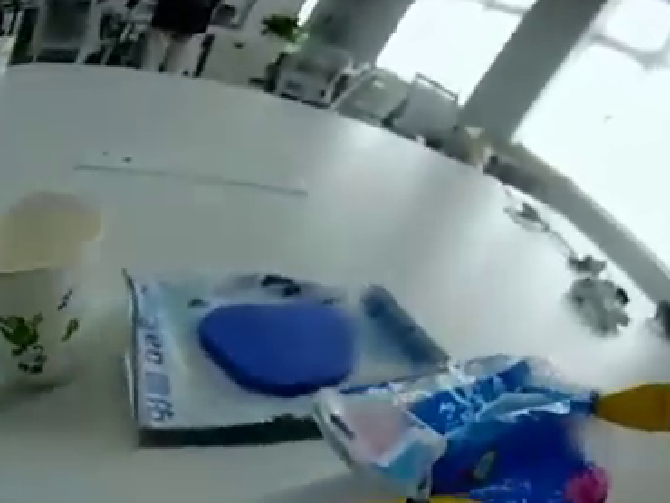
In this picture, how far from the camera is the spot at pixel <98, 380>? I need it in inches. Leave out the unit.
Answer:
6.9
Taking 40 inches as the threshold, is the spot at pixel <547, 178> beyond it from the camera?
Answer:
Yes.
Checking: how far is the spot at pixel <464, 169> from my camera right now? I need it in inches. Leave out the unit.
Answer:
47.8
Tell me the distance from the camera to the spot at pixel <283, 243>. I need it in inches. Leave out the unit.
Answer:
14.4
Looking at this photo, is the spot at pixel <545, 304> or the spot at pixel <78, 263> farther from where the picture was taken?
Answer:
spot at pixel <545, 304>
